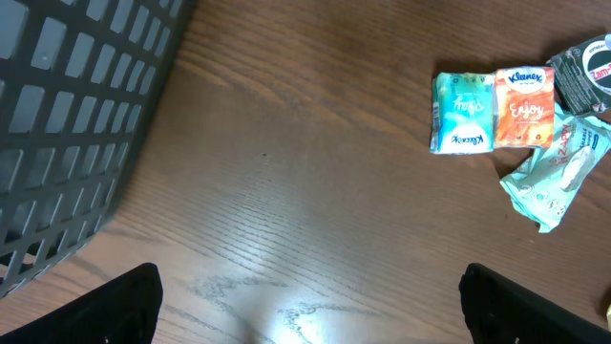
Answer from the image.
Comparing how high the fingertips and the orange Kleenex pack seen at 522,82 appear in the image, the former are lower.
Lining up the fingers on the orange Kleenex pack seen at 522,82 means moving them 8 inches right and 1 inch up.
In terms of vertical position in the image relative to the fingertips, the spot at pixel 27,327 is further down.
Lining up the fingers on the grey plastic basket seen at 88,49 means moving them 5 inches left and 2 inches up.
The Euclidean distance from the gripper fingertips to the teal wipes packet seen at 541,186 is 11 inches.
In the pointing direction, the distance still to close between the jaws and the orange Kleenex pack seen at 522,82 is 9 inches.
